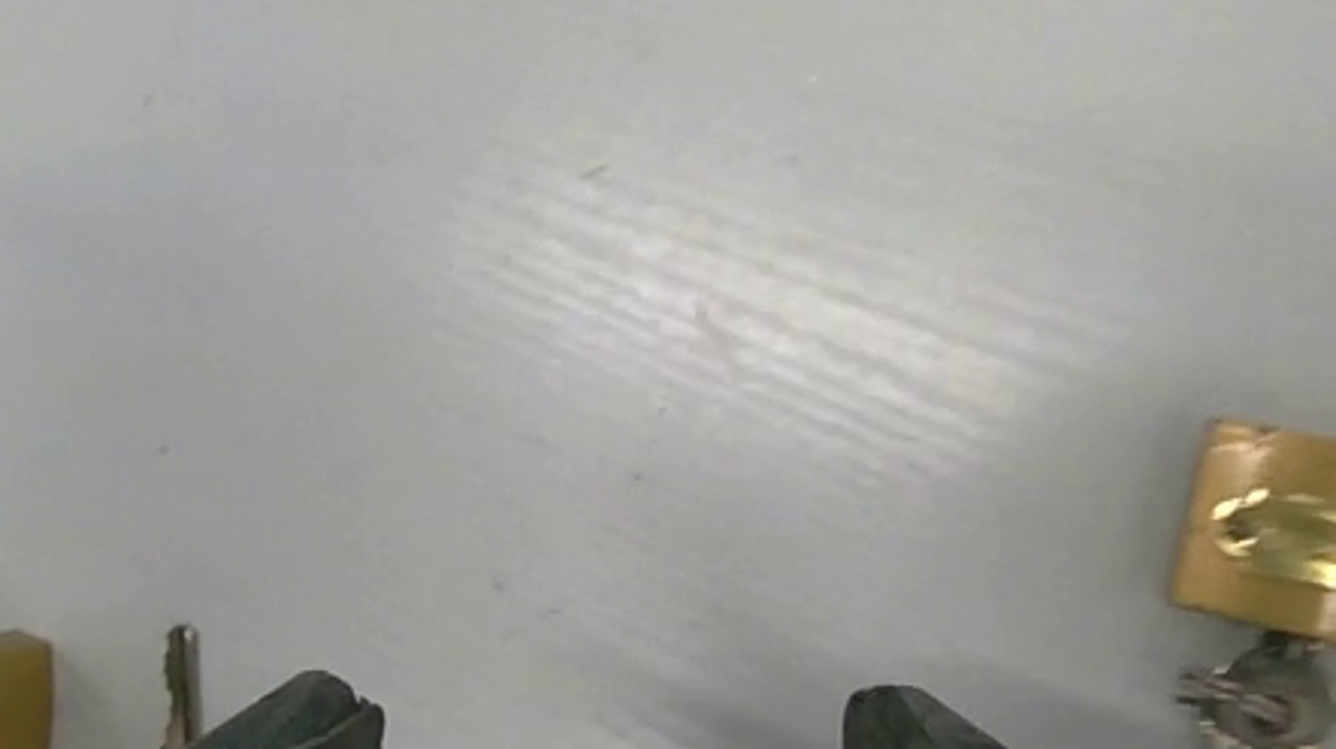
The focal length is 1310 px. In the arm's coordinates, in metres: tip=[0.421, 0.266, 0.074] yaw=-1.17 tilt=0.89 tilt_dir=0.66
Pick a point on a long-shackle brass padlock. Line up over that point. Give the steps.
Long-shackle brass padlock: at (1310, 533)
Spot straight below the gripper: (721, 654)
Offset right in the picture ≈ 0.082 m
Offset up in the picture ≈ 0.020 m
Picture right, in the arm's axes = (cos(yaw), sin(yaw)) = (cos(-1.17), sin(-1.17)) = (0.390, -0.921)
Picture up, in the arm's axes = (-sin(yaw), cos(yaw)) = (0.921, 0.390)
Move = offset right * picture right + offset up * picture up = 0.082 * (0.390, -0.921) + 0.020 * (0.921, 0.390) = (0.050, -0.068) m
Goal = tip + move = (0.421, 0.266) + (0.050, -0.068) = (0.471, 0.198) m
Length of the move = sqrt(0.050^2 + (-0.068)^2) = 0.084 m
Already lined up (within 0.02 m)? 0.084 >= 0.02, so no
